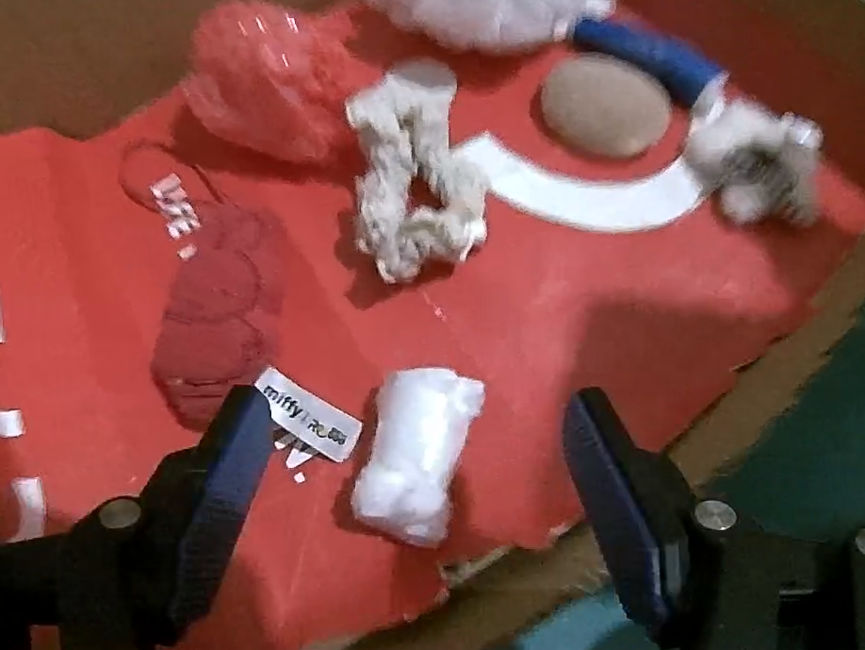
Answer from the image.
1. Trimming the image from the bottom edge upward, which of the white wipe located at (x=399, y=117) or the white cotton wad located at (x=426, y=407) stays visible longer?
the white wipe
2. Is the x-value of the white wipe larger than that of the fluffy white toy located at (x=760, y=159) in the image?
no
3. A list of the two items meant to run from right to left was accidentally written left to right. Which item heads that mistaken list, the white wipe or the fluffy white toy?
the white wipe
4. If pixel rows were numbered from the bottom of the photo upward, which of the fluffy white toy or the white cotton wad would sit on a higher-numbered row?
the fluffy white toy
